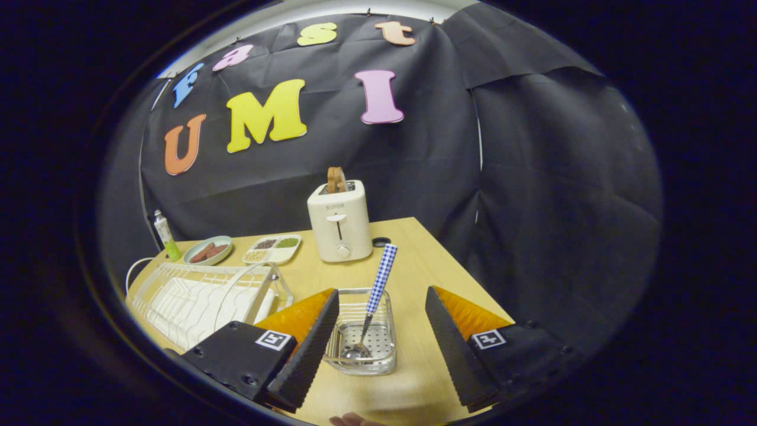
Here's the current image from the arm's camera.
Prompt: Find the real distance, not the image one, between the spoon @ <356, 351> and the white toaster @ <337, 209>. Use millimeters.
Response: Straight line: 260 mm.

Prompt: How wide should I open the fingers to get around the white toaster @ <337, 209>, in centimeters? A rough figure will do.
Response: Looks like 11 cm.

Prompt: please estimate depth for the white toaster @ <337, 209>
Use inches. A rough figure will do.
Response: I'd estimate 13 in.

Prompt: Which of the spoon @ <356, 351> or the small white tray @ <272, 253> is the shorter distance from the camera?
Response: The spoon is nearer.

